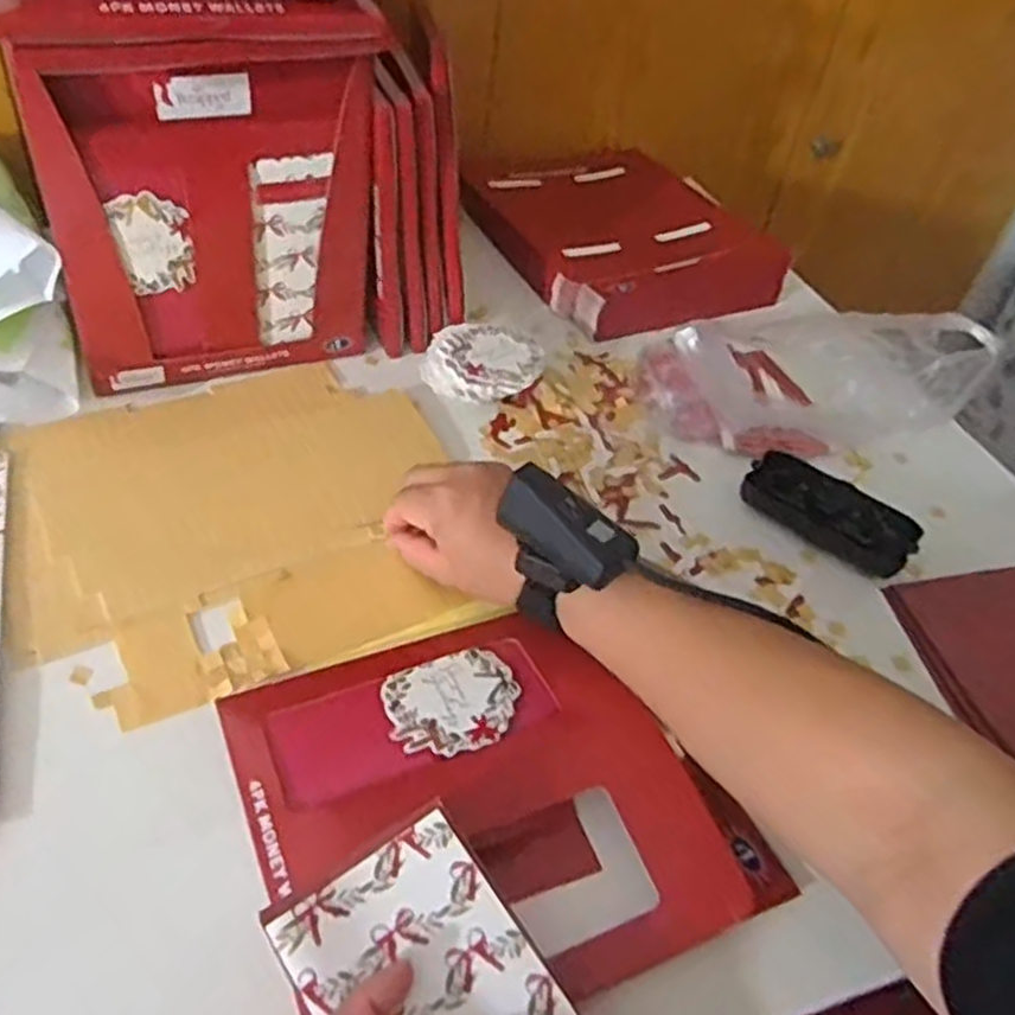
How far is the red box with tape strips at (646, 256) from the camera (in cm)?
79.7
